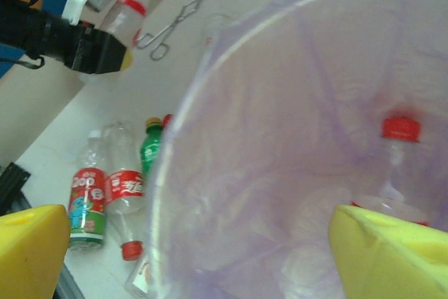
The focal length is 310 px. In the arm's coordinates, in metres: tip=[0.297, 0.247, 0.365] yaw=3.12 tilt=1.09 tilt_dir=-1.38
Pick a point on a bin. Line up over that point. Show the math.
Bin: at (259, 126)
Going straight down, the gripper lands at: (305, 288)
Error right in the image ≈ 0.000 m
Error up in the image ≈ 0.109 m
Image right, in the arm's axes = (cos(yaw), sin(yaw)) = (cos(3.12), sin(3.12)) = (-1.000, 0.022)
Image up, in the arm's axes = (-sin(yaw), cos(yaw)) = (-0.022, -1.000)
Move = error right × image right + error up × image up = 0.000 × (-1.000, 0.022) + 0.109 × (-0.022, -1.000) = (-0.002, -0.109) m
New position = tip + move = (0.297, 0.247) + (-0.002, -0.109) = (0.295, 0.138) m
Distance to move = √((-0.002)² + (-0.109)²) = 0.109 m
Lined up before moving (within 0.02 m)? 0.109 ≥ 0.02, so no
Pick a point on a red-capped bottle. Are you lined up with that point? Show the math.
Red-capped bottle: at (400, 158)
Going straight down, the gripper lands at: (305, 288)
Error right in the image ≈ 0.112 m
Error up in the image ≈ 0.095 m
Image right, in the arm's axes = (cos(yaw), sin(yaw)) = (cos(3.12), sin(3.12)) = (-1.000, 0.022)
Image up, in the arm's axes = (-sin(yaw), cos(yaw)) = (-0.022, -1.000)
Move = error right × image right + error up × image up = 0.112 × (-1.000, 0.022) + 0.095 × (-0.022, -1.000) = (-0.114, -0.093) m
New position = tip + move = (0.297, 0.247) + (-0.114, -0.093) = (0.183, 0.154) m
Distance to move = √((-0.114)² + (-0.093)²) = 0.147 m
Lined up (within 0.02 m)? 0.147 ≥ 0.02, so no
